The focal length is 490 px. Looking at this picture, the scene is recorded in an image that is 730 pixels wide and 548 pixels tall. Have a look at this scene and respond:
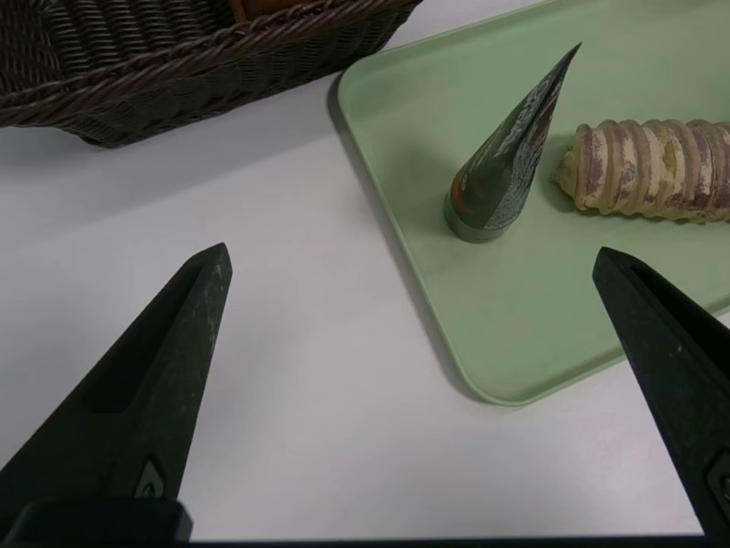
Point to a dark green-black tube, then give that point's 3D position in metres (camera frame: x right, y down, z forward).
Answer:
(506,167), at (0.067, -0.050, 0.230)

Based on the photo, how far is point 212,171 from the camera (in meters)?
0.348

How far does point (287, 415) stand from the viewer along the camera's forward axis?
303mm

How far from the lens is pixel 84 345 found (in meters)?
0.312

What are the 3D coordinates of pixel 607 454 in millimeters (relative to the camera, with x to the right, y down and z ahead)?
(151, 113, 299)

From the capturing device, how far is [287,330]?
317mm

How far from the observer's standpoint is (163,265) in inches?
12.89

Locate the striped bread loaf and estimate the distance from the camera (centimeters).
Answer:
(674, 170), 30.8 centimeters

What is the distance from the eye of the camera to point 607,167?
0.312m

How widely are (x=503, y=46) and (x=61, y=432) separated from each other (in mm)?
398

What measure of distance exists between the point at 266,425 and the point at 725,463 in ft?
0.853

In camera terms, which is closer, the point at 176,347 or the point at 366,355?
the point at 176,347

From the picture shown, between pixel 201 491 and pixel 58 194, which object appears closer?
pixel 201 491

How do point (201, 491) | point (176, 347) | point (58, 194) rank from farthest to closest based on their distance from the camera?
point (58, 194) > point (201, 491) > point (176, 347)

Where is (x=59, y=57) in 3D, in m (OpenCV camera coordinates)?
(-0.218, -0.155, 0.353)

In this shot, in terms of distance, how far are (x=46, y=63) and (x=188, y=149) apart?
0.355 feet

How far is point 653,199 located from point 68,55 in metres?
0.417

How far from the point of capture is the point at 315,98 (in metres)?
0.366

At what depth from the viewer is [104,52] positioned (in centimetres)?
35.9
